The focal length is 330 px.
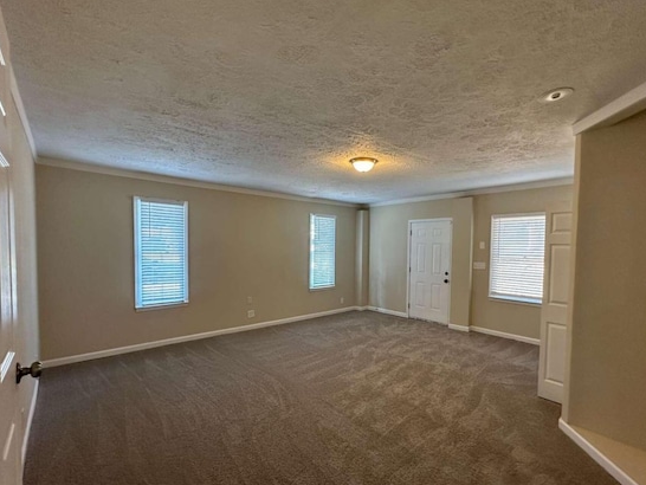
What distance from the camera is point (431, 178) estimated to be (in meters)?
4.65

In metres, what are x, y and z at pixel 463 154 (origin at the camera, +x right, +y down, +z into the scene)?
(1.48, -0.92, 3.48)

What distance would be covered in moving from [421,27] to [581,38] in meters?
0.78

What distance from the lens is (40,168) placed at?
3.97 m

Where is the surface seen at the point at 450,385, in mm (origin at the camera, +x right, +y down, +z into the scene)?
(1359, 1523, 3418)

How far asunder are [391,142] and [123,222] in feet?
11.8

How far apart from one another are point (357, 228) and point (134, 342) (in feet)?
15.6

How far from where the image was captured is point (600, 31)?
59.8 inches

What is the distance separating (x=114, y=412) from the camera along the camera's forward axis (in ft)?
9.58

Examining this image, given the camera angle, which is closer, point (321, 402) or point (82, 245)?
point (321, 402)

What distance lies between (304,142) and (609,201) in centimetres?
249

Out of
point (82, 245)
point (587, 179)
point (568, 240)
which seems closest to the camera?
point (587, 179)

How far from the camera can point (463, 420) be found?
107 inches

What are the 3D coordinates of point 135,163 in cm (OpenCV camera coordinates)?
(-225, -94, 415)

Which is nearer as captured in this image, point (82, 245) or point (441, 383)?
point (441, 383)

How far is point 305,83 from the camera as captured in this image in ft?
6.79

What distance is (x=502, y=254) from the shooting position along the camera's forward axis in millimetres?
5275

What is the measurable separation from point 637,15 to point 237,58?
184cm

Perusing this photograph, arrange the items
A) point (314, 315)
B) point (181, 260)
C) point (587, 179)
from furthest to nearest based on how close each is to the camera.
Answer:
point (314, 315) > point (181, 260) > point (587, 179)

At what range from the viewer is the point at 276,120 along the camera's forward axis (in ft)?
8.64

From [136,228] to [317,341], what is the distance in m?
3.00

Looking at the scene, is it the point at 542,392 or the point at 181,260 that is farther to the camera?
the point at 181,260

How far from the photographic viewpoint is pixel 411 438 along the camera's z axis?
248 cm
